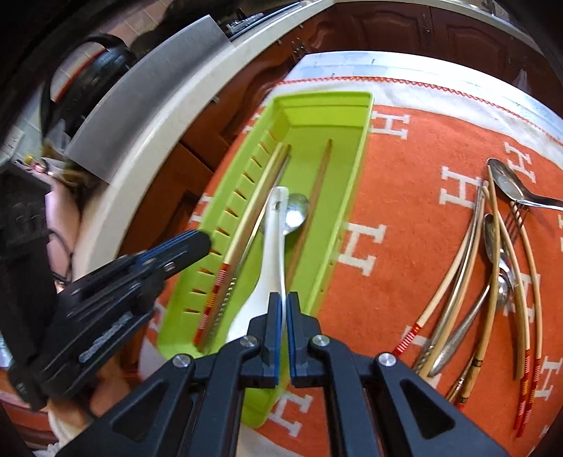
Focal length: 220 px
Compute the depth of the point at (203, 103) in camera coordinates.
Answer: 25.1 cm
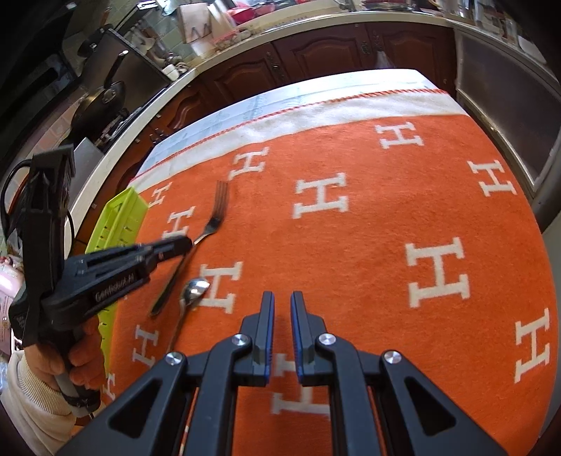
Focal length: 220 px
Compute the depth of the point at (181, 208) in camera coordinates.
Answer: 25.5 cm
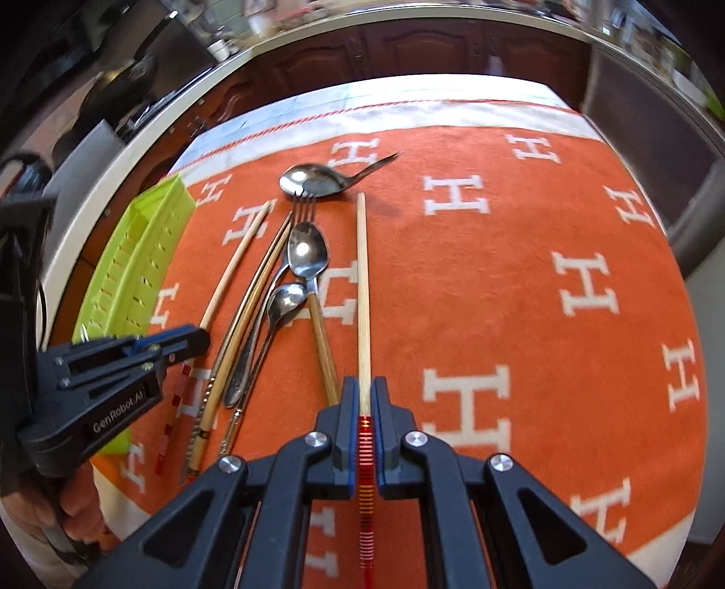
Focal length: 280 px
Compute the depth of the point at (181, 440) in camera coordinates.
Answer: 15.5 cm
